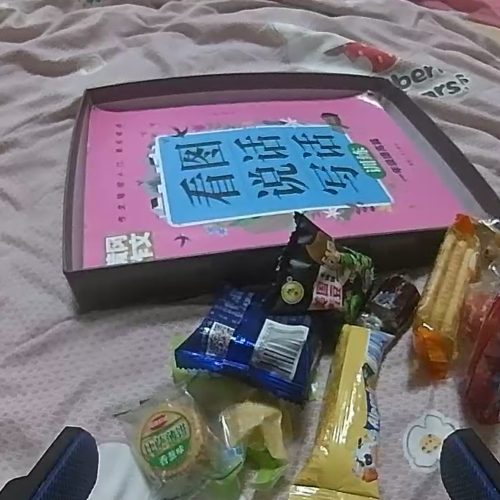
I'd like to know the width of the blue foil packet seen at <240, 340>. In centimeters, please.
I'd say 6cm.
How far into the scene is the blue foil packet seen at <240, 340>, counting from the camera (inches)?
8in from the camera.
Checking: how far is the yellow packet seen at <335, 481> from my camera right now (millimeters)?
181mm, roughly.
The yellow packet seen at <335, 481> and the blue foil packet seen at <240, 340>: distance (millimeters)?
It's about 76mm.
